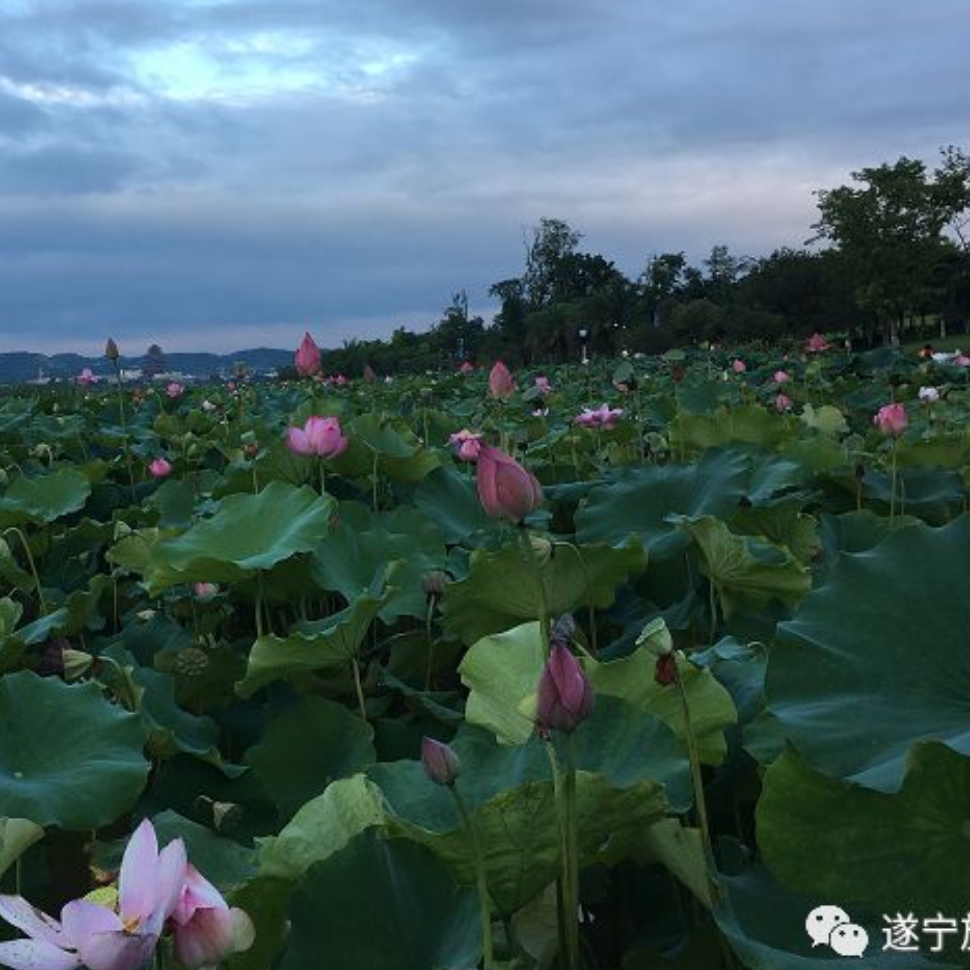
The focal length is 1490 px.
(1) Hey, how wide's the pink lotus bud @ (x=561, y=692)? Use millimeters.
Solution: 66 millimeters
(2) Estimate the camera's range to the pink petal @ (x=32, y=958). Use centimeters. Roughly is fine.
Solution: 150 centimeters
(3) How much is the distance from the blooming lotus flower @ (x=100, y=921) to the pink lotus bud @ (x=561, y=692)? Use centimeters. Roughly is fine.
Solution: 56 centimeters
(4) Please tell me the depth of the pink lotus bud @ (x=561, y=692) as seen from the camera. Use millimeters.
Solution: 1672 millimeters
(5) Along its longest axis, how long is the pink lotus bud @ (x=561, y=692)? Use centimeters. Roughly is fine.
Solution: 10 centimeters
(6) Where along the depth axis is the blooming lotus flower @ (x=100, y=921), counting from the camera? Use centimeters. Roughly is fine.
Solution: 147 centimeters
